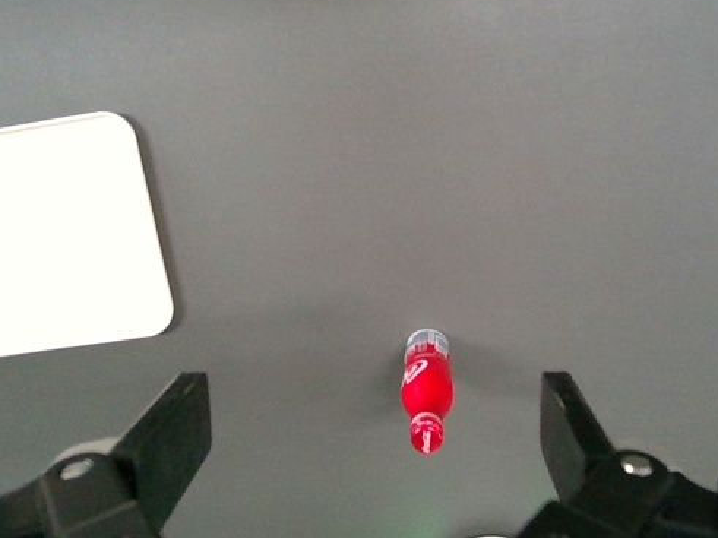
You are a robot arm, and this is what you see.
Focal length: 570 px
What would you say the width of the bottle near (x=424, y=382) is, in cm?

5.3

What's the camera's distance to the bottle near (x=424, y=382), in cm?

57.6

